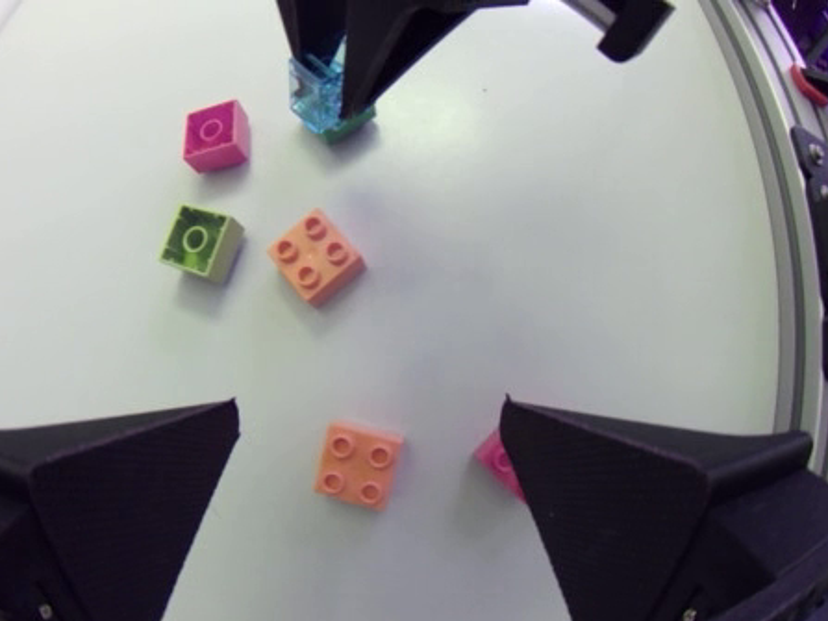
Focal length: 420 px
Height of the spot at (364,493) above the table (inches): 0.7
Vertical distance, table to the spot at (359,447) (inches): 0.7
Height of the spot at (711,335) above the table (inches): 0.0
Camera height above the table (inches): 7.4
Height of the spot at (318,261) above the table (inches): 0.7
